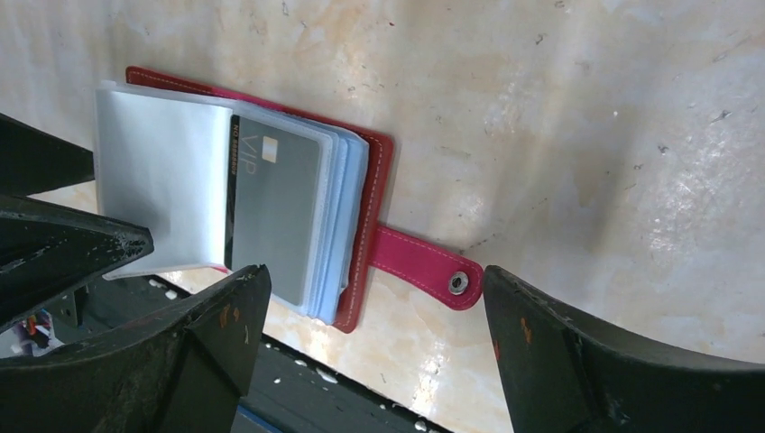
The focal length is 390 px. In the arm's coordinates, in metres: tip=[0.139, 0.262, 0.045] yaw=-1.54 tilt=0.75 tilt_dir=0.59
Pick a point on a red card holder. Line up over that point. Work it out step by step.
Red card holder: at (442, 272)
Where the gripper would land: (405, 248)
Gap right in the picture ≈ 0.018 m
Gap up in the picture ≈ -0.009 m
Picture right, in the arm's axes = (cos(yaw), sin(yaw)) = (cos(-1.54), sin(-1.54)) = (0.031, -1.000)
Picture up, in the arm's axes = (-sin(yaw), cos(yaw)) = (1.000, 0.031)
Move = gap right * picture right + gap up * picture up = 0.018 * (0.031, -1.000) + (-0.009) * (1.000, 0.031) = (-0.008, -0.018) m
New position = tip + move = (0.139, 0.262) + (-0.008, -0.018) = (0.131, 0.244) m
Length of the move = sqrt((-0.008)^2 + (-0.018)^2) = 0.01970 m
Lined up already (within 0.02 m)? 0.01970 < 0.02, so yes
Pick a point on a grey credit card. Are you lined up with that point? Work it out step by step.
Grey credit card: at (274, 155)
Where the gripper would land: (405, 248)
Gap right in the picture ≈ -0.060 m
Gap up in the picture ≈ 0.040 m
Picture right, in the arm's axes = (cos(yaw), sin(yaw)) = (cos(-1.54), sin(-1.54)) = (0.031, -1.000)
Picture up, in the arm's axes = (-sin(yaw), cos(yaw)) = (1.000, 0.031)
Move = gap right * picture right + gap up * picture up = -0.060 * (0.031, -1.000) + 0.040 * (1.000, 0.031) = (0.038, 0.061) m
New position = tip + move = (0.139, 0.262) + (0.038, 0.061) = (0.177, 0.323) m
Length of the move = sqrt(0.038^2 + 0.061^2) = 0.072 m
Lined up (within 0.02 m)? 0.072 >= 0.02, so no
